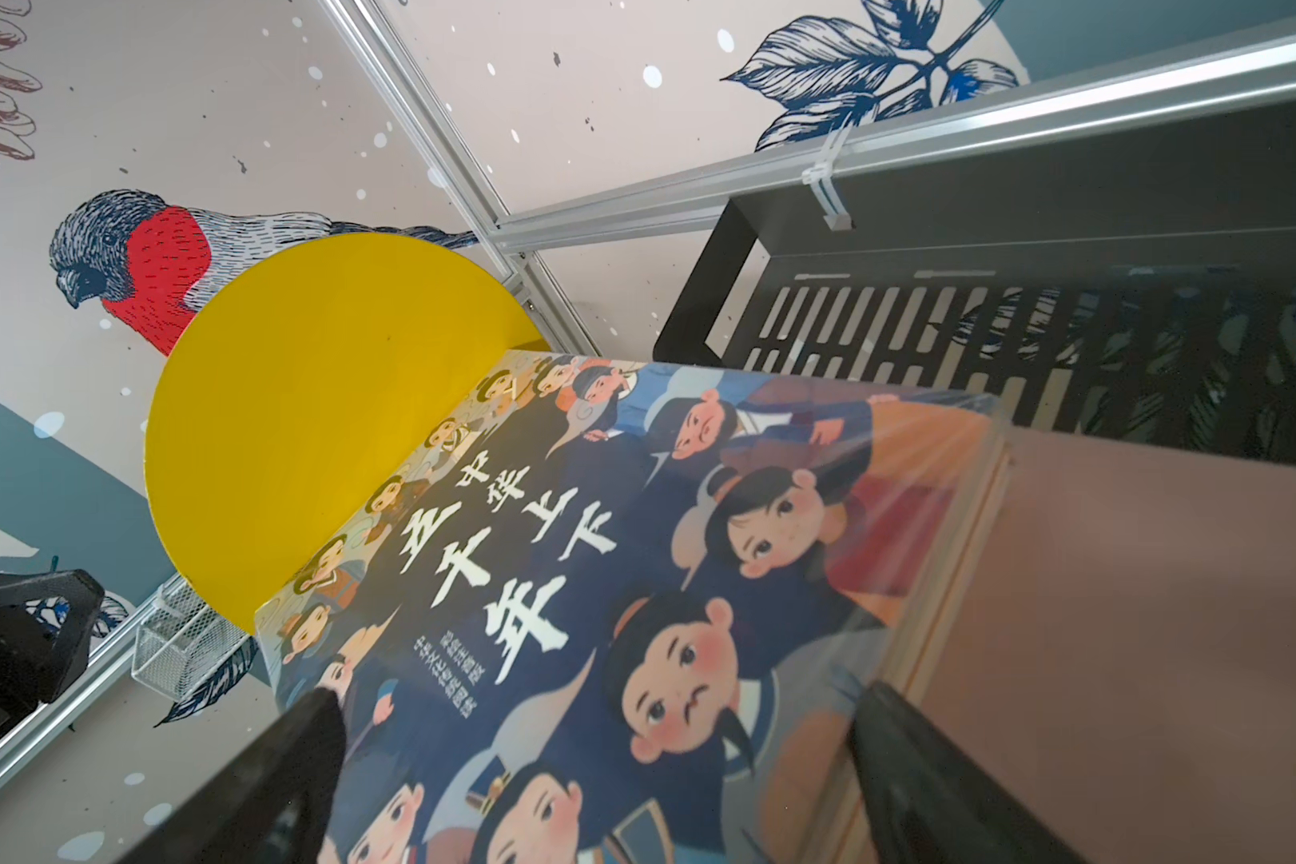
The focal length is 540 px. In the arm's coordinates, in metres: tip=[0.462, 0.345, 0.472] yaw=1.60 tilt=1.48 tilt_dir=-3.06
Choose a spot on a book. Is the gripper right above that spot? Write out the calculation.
Book: at (604, 613)
Going straight down, the gripper lands at: (653, 773)
Gap right in the image ≈ -0.010 m
Gap up in the image ≈ 0.038 m
Image right, in the arm's axes = (cos(yaw), sin(yaw)) = (cos(1.60), sin(1.60)) = (-0.029, 1.000)
Image up, in the arm's axes = (-sin(yaw), cos(yaw)) = (-1.000, -0.029)
Move = gap right · image right + gap up · image up = -0.010 · (-0.029, 1.000) + 0.038 · (-1.000, -0.029) = (-0.038, -0.011) m
Target = tip + move = (0.462, 0.345) + (-0.038, -0.011) = (0.424, 0.334) m
Length of the move = √((-0.038)² + (-0.011)²) = 0.040 m
Lined up (within 0.02 m)? 0.040 ≥ 0.02, so no
